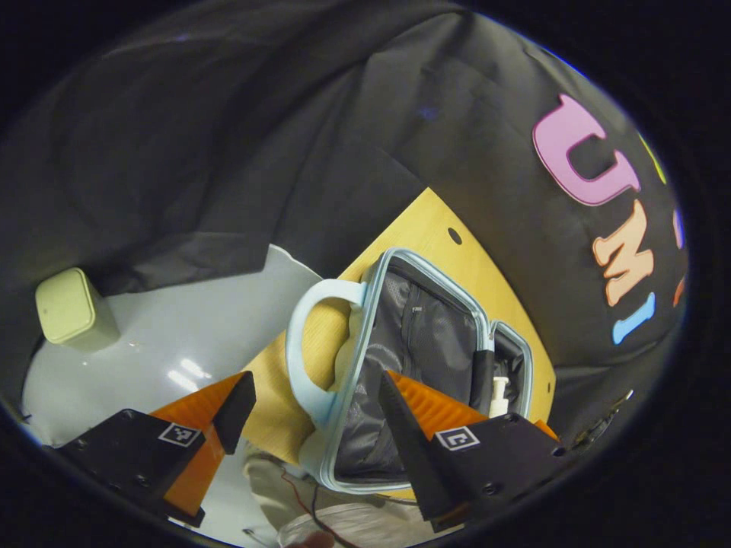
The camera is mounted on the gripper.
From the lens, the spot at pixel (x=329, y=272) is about 103.6 centimeters away.
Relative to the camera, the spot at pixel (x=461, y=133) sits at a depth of 50.8 centimeters.
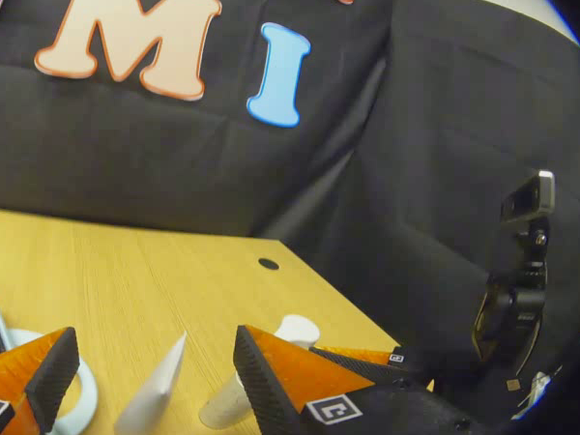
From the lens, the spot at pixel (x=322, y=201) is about 89.5 centimeters away.
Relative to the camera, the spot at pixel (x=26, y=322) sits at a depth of 24.4 centimeters.
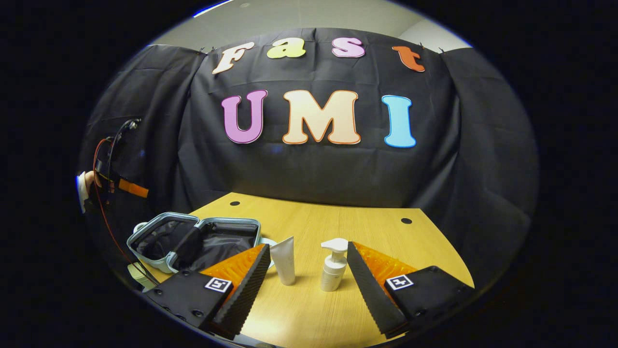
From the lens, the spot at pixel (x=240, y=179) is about 84.9 centimeters away.
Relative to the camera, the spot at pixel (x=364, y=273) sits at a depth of 8.8 centimeters.
